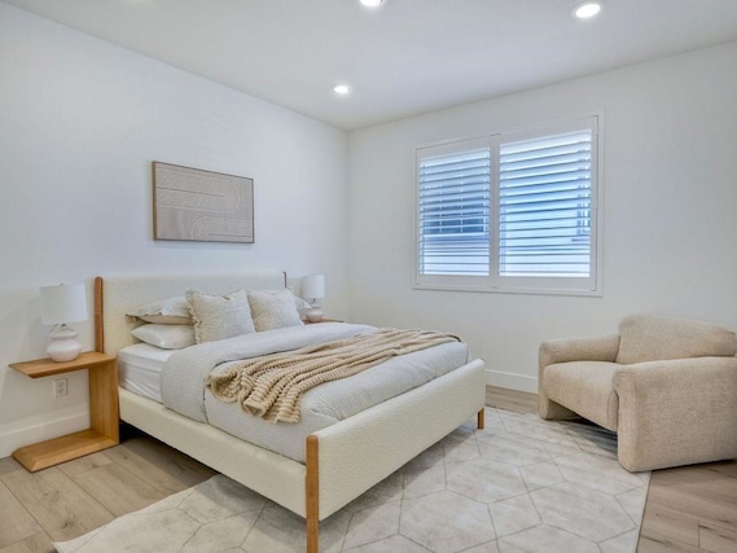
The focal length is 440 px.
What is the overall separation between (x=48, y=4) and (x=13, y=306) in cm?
180

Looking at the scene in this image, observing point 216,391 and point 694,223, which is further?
point 694,223

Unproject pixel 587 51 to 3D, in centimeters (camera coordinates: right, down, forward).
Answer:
(155, -159, 304)

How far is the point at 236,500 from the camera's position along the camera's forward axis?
7.17ft

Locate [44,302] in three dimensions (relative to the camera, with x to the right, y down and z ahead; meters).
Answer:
(-1.85, 0.15, 2.57)

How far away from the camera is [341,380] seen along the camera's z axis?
2.11 m

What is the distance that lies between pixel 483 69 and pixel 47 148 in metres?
3.07

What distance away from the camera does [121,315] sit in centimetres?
310

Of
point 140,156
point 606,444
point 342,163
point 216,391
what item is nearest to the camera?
point 216,391

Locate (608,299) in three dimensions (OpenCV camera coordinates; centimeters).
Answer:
(191, 19, 342)

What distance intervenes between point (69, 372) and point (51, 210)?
1027 mm

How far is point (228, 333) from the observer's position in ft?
9.87

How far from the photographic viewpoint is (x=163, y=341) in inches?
116

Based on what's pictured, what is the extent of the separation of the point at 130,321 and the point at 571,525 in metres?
2.98

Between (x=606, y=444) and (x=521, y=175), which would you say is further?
(x=521, y=175)

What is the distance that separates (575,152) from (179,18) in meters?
3.01

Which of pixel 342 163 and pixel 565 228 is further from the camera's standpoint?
pixel 342 163

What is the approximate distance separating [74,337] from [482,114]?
3662 millimetres

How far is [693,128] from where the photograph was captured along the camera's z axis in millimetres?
3025

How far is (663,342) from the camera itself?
2.86m

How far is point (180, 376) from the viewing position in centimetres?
244

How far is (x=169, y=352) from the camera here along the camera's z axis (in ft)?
9.45

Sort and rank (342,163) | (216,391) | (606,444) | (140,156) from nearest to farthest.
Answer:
(216,391), (606,444), (140,156), (342,163)
